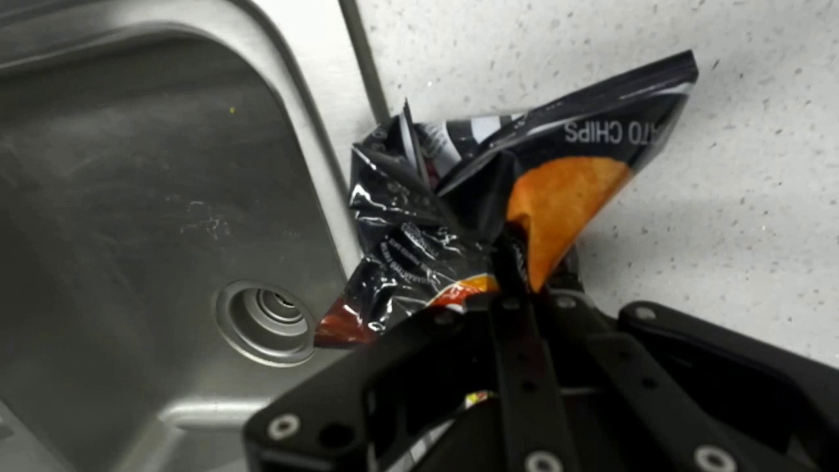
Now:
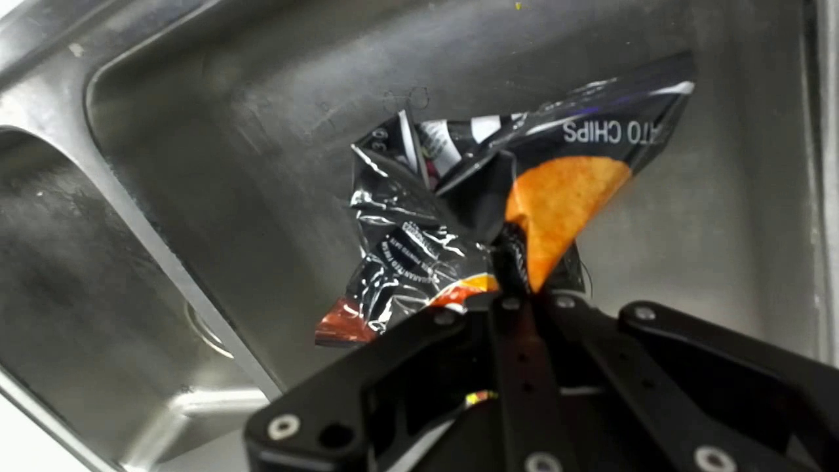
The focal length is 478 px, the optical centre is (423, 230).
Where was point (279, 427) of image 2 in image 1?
on the gripper
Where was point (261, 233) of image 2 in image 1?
[5, 261]
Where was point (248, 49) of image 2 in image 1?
[2, 95]
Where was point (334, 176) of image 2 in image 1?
[93, 213]
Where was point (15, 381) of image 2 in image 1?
out of view
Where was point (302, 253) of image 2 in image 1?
[57, 280]
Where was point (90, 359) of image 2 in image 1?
out of view
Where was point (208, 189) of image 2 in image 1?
out of view
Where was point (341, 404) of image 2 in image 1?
on the gripper
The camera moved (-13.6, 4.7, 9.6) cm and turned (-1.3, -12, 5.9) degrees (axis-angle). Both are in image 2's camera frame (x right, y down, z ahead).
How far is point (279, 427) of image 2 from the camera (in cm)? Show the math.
Same point in image 1: it moves with the camera, so can't triangulate
Estimated depth ≈ 8.6 cm
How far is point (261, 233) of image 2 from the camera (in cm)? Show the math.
Same point in image 1: (5, 261)
Lens distortion: small
Without the rotation = (5, 261) rotated by (1.3, 12, -5.9) degrees = (161, 279)
Parallax in x = 161 − 261 = -100 px
Pixels from centre = 161 − 423 = -262 px
Depth = (focal length × move right − pixels from centre × move ahead) / parallax = (478 × (-13.6) − (-262) × 9.6) / (-100) = (-6500.8 − (-2515.2)) / (-100) = -3985.6 / (-100) = 39.9 cm
